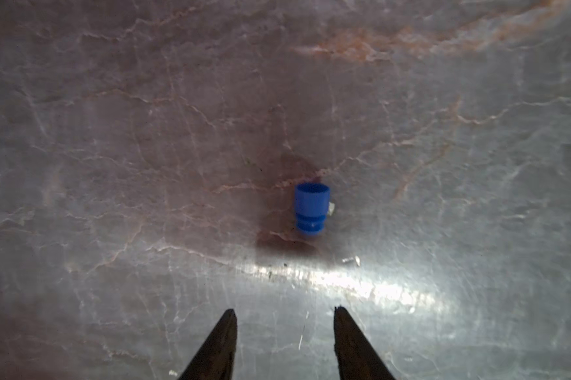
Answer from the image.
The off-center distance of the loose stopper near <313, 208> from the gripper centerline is 11 millimetres right.
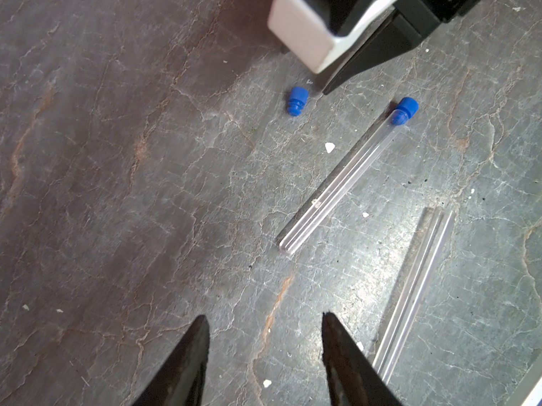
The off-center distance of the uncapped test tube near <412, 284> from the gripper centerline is 122 millimetres right.
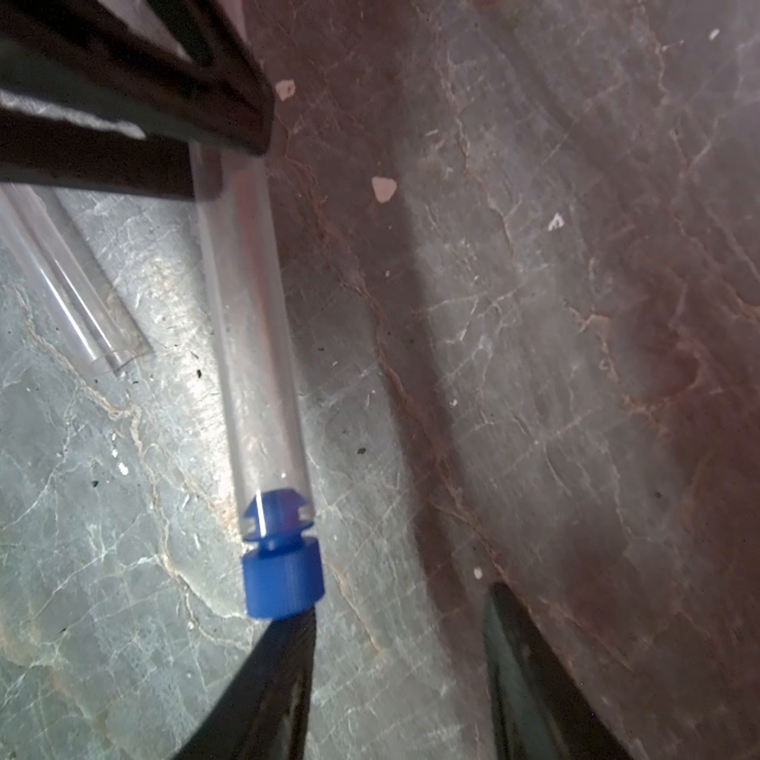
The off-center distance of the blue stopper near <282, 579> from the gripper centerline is 22 millimetres left.
